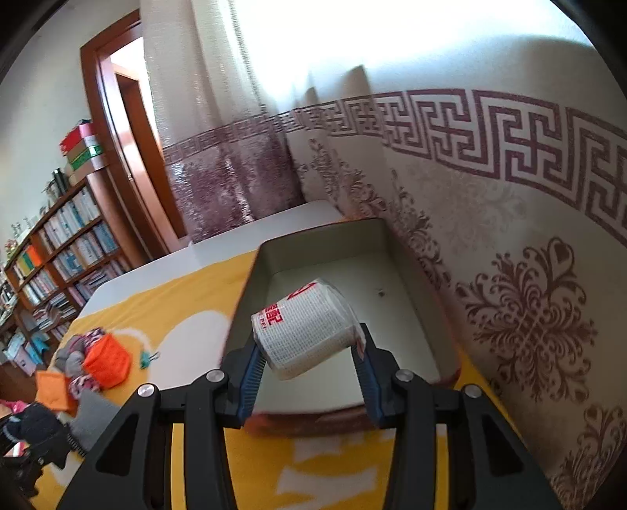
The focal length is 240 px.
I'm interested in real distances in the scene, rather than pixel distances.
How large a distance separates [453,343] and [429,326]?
0.057m

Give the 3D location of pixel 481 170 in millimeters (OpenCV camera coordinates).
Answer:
(93, -53, 98)

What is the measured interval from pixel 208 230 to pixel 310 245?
40.3 centimetres

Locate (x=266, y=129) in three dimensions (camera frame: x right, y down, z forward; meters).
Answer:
(-0.097, -0.312, 0.473)

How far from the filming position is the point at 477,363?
0.170m

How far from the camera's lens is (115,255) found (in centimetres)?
113.0

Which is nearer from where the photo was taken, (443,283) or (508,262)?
(508,262)

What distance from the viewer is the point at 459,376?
117mm

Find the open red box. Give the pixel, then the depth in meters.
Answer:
[352, 261], 0.329 meters

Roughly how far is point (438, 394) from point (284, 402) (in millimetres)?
156

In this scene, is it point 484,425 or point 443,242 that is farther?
point 443,242

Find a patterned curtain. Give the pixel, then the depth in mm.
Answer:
(510, 235), 105 mm

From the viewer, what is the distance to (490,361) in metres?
0.158

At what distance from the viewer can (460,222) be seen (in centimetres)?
13.2

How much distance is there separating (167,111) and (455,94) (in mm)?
613

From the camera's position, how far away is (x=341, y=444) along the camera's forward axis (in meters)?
0.144

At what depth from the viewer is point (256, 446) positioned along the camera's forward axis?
0.156 m

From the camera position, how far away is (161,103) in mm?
404

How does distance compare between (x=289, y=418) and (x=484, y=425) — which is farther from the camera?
(x=289, y=418)
